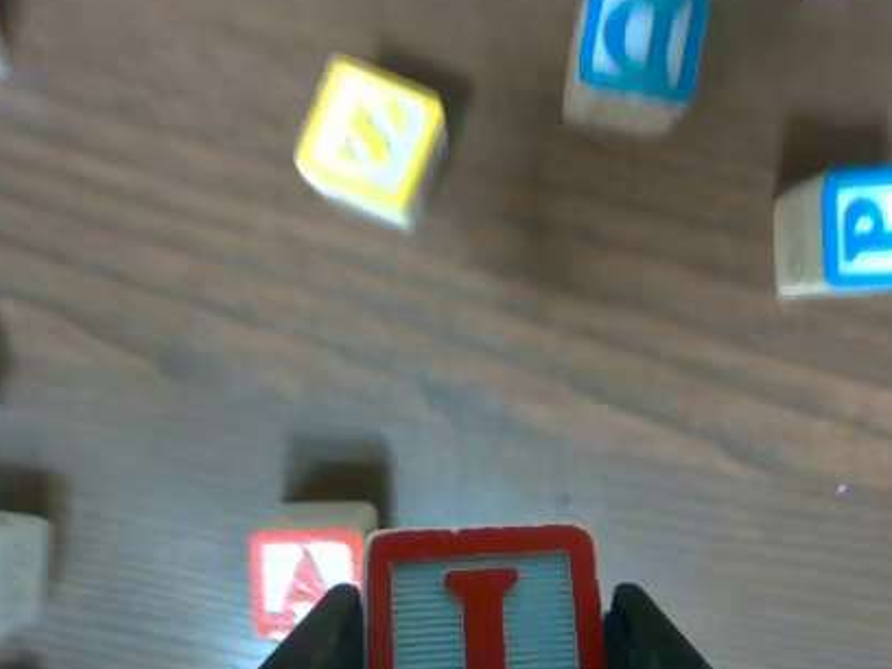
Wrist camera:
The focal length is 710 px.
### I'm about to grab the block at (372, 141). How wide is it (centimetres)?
3

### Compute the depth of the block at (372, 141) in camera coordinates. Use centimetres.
18

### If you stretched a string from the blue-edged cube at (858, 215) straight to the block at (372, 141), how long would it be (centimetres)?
12

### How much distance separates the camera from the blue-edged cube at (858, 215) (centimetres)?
18

